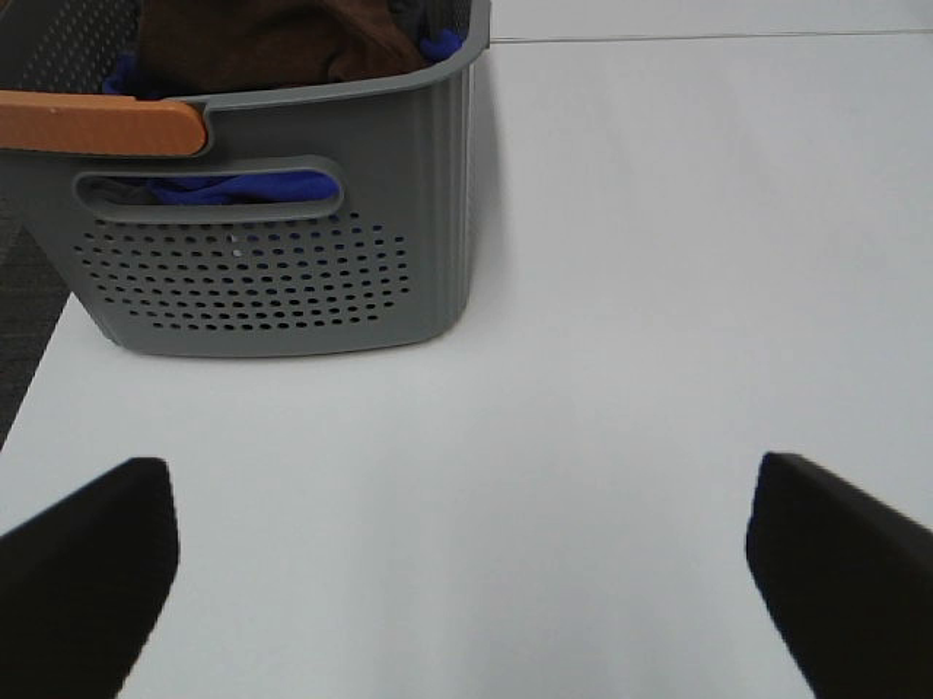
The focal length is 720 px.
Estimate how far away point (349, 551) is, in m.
0.373
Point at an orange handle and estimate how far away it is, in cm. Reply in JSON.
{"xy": [96, 123], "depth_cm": 30.0}
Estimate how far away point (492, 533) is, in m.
0.377
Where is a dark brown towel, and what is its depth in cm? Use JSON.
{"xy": [279, 42], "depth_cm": 48.3}
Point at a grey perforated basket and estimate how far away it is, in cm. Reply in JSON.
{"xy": [279, 277], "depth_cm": 39.1}
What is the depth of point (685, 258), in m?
0.499
